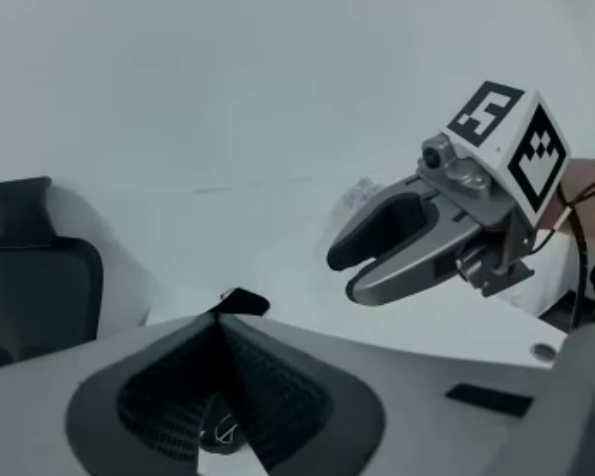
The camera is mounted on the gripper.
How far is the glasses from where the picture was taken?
not visible

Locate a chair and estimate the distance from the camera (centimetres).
[23, 280], 40 cm

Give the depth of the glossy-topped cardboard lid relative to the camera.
not in this picture

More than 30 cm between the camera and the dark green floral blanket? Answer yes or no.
not in view

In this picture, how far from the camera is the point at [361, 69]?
~63 cm

